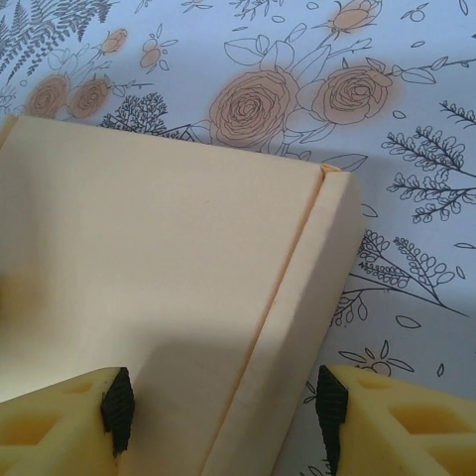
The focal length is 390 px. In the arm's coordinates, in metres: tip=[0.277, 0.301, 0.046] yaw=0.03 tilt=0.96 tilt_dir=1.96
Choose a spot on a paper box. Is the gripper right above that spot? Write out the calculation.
Paper box: at (185, 263)
Spot straight below the gripper: (225, 385)
Error right in the picture ≈ -0.005 m
Error up in the picture ≈ 0.029 m
Picture right, in the arm's axes = (cos(yaw), sin(yaw)) = (cos(0.03), sin(0.03)) = (1.000, 0.030)
Picture up, in the arm's axes = (-sin(yaw), cos(yaw)) = (-0.030, 1.000)
Move = error right × picture right + error up × picture up = -0.005 × (1.000, 0.030) + 0.029 × (-0.030, 1.000) = (-0.006, 0.029) m
Target = tip + move = (0.277, 0.301) + (-0.006, 0.029) = (0.271, 0.330) m
Length of the move = √((-0.006)² + 0.029²) = 0.030 m
Lined up (within 0.02 m)? 0.030 ≥ 0.02, so no
